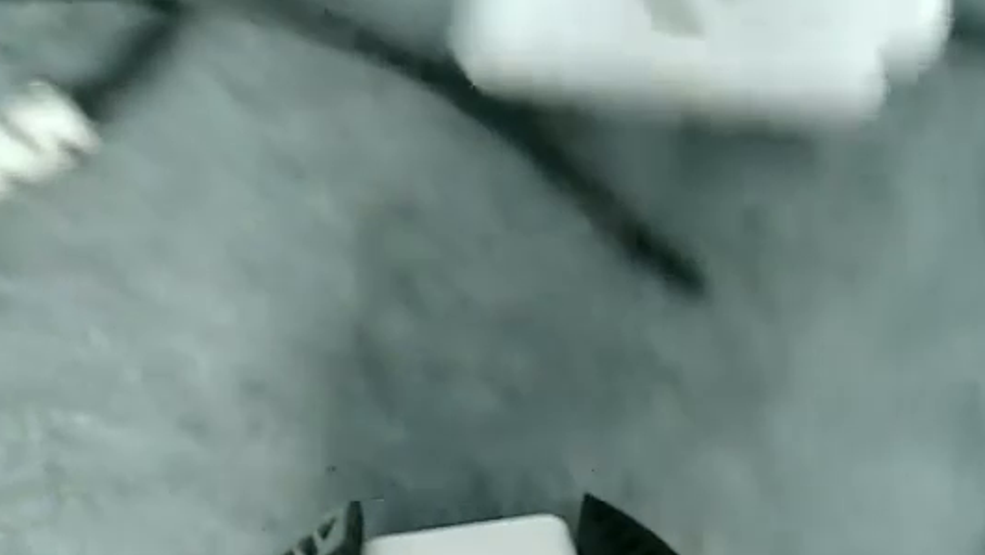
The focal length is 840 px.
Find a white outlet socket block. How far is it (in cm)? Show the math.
Pixel: (783, 30)
Opposite edges: (453, 31), (948, 31)
Span in the image = 948 − 453 = 495 px
True span ≈ 5.8 cm
Depth = focal length × true span / span in the image = 840 × 5.8 / 495 = 9.8 cm
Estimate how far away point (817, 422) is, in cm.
11.5
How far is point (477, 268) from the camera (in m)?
0.11
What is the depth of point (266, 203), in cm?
10.5
